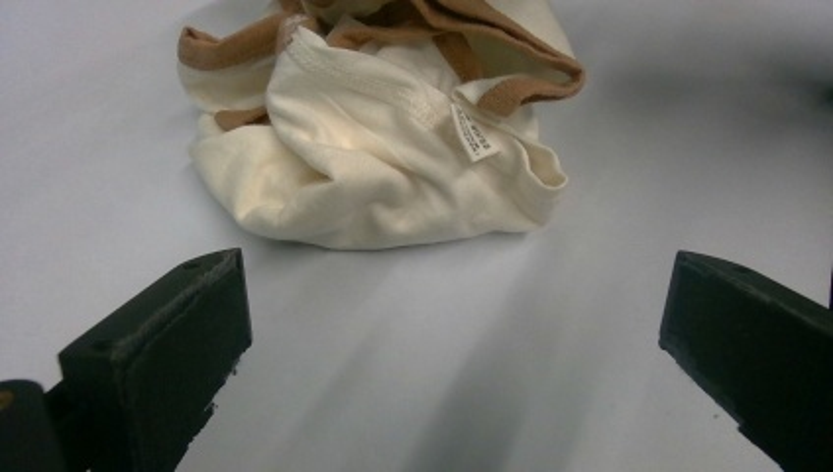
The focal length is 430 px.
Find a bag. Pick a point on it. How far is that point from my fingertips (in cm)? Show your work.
Where the fingertips would meet: at (452, 264), depth ~ 11.4 cm
Bag: at (393, 168), depth ~ 13.9 cm
Ahead = object depth - fingertip depth = 13.9 - 11.4 = 2.5 cm
Right of the fingertips ~ -1.7 cm
Down from the fingertips ~ -3.0 cm
Total distance = sqrt(ahead**2 + right**2 + down**2) = sqrt(2.5**2 + (-1.7)**2 + (-3.0)**2) = 4.3 cm
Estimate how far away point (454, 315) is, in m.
0.149
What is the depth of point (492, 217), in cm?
15.7
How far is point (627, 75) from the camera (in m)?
0.236
